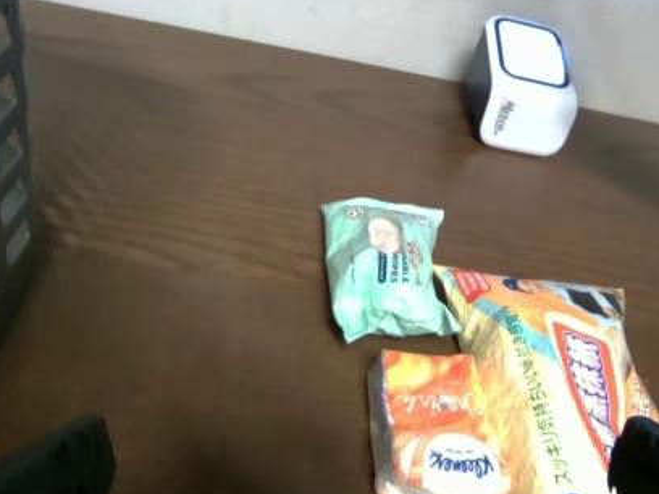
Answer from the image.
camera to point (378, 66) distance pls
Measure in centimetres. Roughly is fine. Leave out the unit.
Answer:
57
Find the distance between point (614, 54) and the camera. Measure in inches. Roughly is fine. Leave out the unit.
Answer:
23
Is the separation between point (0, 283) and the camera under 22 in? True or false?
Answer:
True
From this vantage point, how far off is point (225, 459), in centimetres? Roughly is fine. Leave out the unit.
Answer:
23
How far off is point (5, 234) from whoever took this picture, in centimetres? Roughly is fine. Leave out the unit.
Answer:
22
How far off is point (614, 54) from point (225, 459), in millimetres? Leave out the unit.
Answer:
591
